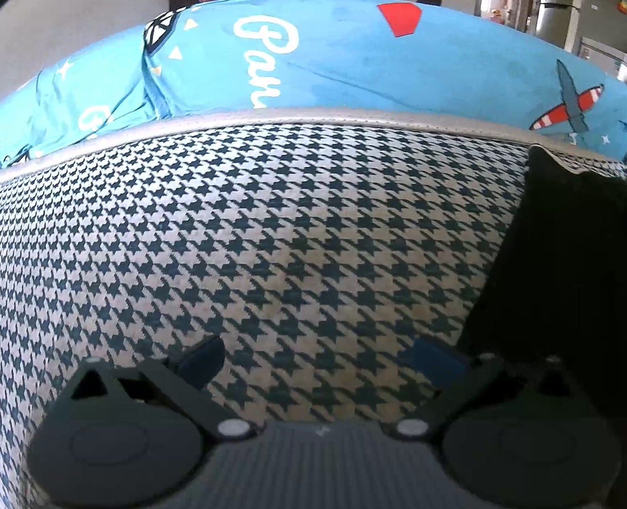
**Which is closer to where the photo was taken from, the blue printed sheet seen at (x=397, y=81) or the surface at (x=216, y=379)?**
The surface at (x=216, y=379)

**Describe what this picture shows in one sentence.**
A dark two-fingered gripper points at a black and light grey houndstooth surface, with a black cloth on the right and a bright blue printed fabric along the top.

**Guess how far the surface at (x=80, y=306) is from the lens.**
18.8 cm

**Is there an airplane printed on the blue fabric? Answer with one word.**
Yes

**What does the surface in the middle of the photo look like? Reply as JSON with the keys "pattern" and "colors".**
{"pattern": "houndstooth", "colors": ["black", "light grey"]}

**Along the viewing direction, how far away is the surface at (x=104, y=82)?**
32.5 cm

